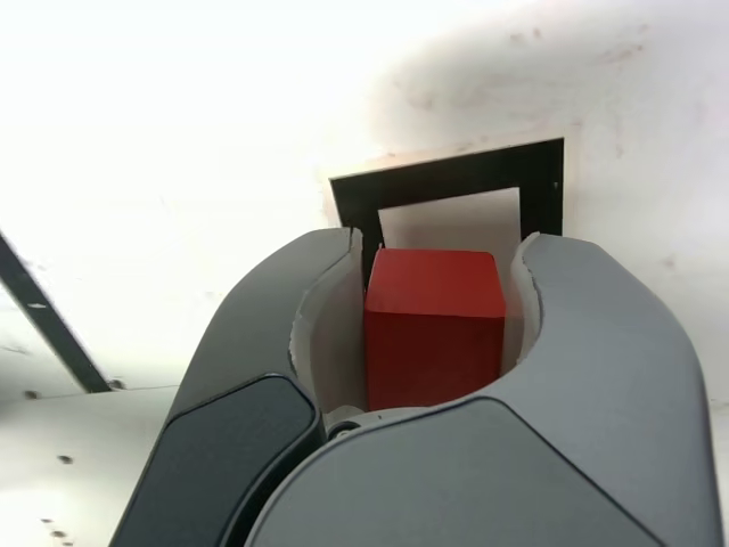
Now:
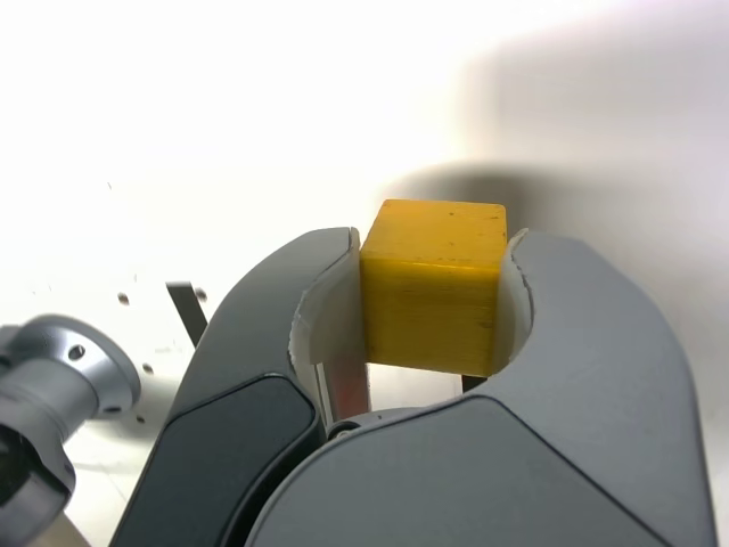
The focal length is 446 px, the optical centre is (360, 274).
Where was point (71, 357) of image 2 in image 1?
out of view
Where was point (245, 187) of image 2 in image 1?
out of view
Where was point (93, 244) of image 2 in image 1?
out of view
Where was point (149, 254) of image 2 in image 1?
out of view
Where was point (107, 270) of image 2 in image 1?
out of view
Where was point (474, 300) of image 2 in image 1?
moved
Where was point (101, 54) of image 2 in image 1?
out of view
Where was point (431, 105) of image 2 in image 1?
out of view
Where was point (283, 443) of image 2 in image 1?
on the gripper
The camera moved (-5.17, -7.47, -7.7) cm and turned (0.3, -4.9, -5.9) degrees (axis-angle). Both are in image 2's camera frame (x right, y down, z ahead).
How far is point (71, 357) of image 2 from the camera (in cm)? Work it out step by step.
Match in image 1: out of view, so can't triangulate
Depth ≈ 33.0 cm
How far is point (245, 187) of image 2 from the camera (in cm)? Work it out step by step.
Match in image 1: out of view, so can't triangulate
Depth ≈ 25.0 cm
